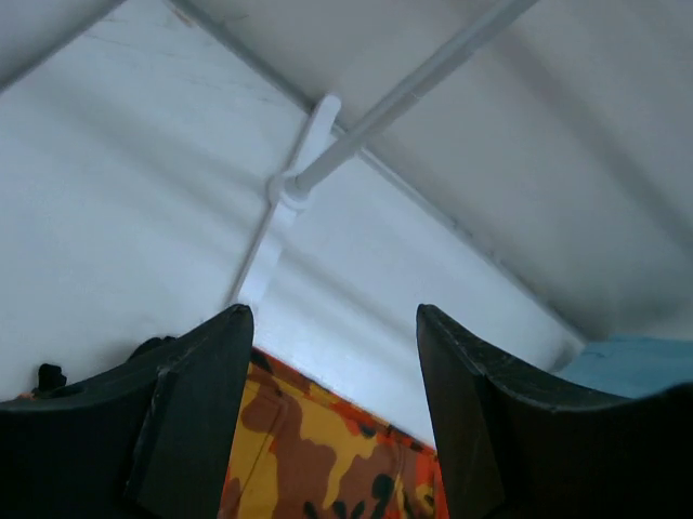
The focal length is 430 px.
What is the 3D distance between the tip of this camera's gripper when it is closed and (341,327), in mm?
412

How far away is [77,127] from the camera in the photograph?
0.450m

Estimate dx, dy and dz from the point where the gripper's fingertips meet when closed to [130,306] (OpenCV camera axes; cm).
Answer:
(-21.8, 2.6, 28.1)

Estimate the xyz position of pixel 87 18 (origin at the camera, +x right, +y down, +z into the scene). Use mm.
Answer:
(-309, -291, 493)

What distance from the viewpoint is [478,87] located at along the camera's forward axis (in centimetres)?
53.5

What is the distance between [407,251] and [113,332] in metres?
0.412

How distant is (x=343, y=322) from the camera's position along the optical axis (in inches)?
22.04

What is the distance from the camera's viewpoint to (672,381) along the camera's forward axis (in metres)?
0.617

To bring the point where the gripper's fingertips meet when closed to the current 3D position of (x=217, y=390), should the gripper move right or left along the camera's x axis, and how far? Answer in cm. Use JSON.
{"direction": "left", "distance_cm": 2.8}

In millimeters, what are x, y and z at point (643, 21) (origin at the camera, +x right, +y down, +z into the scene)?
(290, -242, 414)

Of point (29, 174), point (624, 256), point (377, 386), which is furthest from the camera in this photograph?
point (624, 256)

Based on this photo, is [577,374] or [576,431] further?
[577,374]

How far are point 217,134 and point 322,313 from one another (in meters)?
0.264

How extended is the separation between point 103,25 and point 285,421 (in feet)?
1.660

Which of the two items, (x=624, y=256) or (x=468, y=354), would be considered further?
(x=624, y=256)

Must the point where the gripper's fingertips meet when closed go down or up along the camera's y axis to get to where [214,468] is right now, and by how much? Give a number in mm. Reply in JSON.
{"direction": "down", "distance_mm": 36}

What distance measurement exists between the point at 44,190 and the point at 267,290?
250mm

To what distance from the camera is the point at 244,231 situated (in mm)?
519

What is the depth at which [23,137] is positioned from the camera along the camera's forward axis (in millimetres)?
421

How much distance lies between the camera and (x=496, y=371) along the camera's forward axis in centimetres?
8.4

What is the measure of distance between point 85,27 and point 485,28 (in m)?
0.461

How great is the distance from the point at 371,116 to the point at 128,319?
1.040 feet

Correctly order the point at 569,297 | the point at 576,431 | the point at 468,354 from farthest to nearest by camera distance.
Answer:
1. the point at 569,297
2. the point at 468,354
3. the point at 576,431

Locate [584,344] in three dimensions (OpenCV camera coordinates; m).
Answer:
(0.470, 0.158, 0.843)

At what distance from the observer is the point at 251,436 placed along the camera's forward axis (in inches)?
16.79

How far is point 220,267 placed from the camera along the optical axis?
491 mm

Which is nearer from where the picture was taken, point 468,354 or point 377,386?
point 468,354
